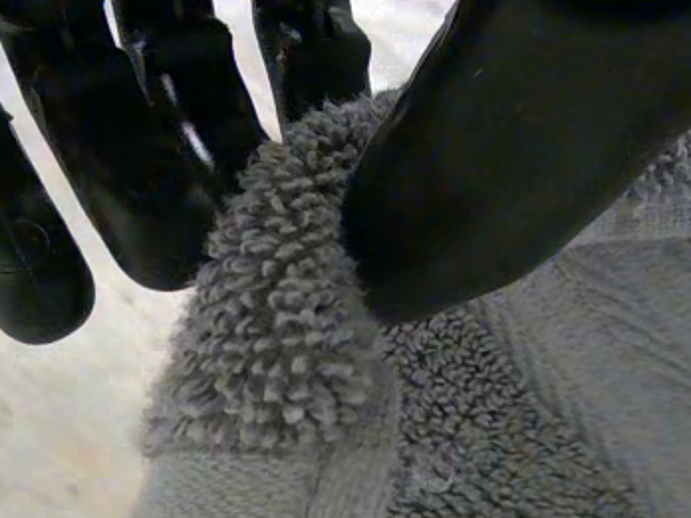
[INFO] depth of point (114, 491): 52.1 centimetres.
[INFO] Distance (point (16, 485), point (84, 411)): 7.1 centimetres.
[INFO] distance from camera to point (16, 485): 52.9 centimetres.
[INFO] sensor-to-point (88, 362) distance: 58.8 centimetres.
